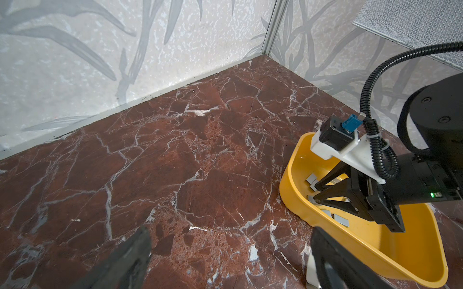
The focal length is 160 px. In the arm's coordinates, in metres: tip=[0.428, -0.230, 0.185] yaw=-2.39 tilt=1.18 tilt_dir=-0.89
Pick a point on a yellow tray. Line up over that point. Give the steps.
Yellow tray: pixel (405, 256)
Where the gripper would land: (207, 270)
Gap right in the image ~ 0.328 m
Gap up in the image ~ 0.017 m
Image right, in the arm's axes = (cos(yaw), sin(yaw)) = (cos(-2.39), sin(-2.39)) = (-0.731, -0.683)
Image up, in the arm's axes = (-sin(yaw), cos(yaw)) = (0.683, -0.731)
Move = gap right * image right + gap up * image up = 0.328 * (-0.731, -0.683) + 0.017 * (0.683, -0.731) = (-0.228, -0.236) m
Target = tip + move = (0.428, -0.230) + (-0.228, -0.236) = (0.200, -0.466) m
Distance to move = sqrt((-0.228)**2 + (-0.236)**2) = 0.328 m
Lined up before the move (within 0.02 m)? 0.328 >= 0.02, so no
